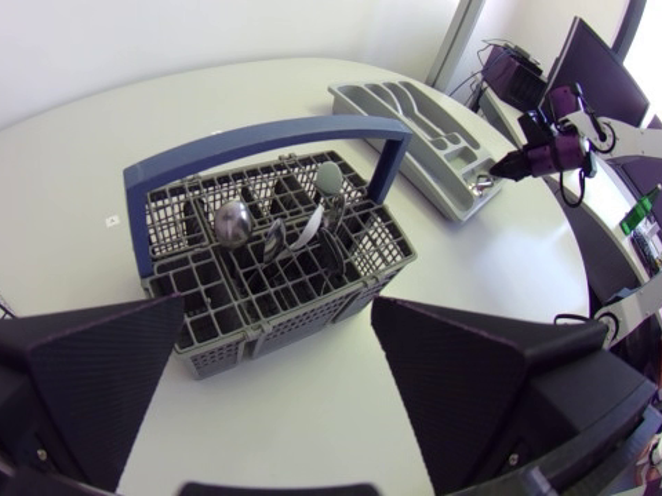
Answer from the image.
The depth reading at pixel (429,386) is 7.5 cm.
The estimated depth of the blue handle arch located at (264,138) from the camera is 16.2 cm.
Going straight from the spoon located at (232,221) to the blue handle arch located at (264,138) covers 7.0 cm.
